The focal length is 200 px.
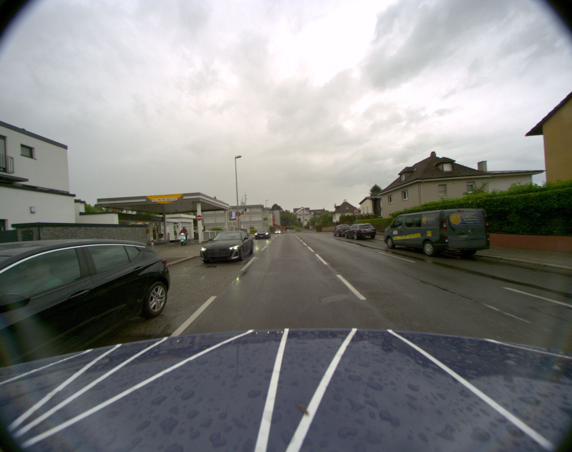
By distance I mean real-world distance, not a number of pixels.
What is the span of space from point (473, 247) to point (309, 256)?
6786 mm

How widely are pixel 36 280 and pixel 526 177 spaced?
38.8 m

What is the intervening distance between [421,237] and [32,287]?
438 inches

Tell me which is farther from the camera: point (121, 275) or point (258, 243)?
point (258, 243)

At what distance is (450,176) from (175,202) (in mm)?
30845

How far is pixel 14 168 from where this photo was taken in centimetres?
1259

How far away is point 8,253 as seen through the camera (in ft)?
24.0

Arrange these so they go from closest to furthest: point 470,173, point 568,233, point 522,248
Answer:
point 568,233, point 522,248, point 470,173

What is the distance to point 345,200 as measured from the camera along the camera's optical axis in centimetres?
6938

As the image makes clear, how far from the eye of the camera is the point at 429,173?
24299mm

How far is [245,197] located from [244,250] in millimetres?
67866

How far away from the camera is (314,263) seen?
8762mm

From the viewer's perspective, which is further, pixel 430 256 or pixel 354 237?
pixel 354 237

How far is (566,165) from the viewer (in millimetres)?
11825

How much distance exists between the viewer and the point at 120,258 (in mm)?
3181

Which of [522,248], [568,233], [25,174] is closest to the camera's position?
[568,233]

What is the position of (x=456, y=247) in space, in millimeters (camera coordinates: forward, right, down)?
(7616, 6439, 748)

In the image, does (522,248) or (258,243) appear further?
(258,243)

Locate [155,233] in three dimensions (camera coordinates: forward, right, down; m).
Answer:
(30.09, -19.76, 0.84)

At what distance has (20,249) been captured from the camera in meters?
7.20

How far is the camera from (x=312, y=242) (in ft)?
62.2

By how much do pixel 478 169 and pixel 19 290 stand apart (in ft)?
117

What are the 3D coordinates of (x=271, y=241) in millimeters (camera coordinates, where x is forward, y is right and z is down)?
(22459, -1712, 1466)
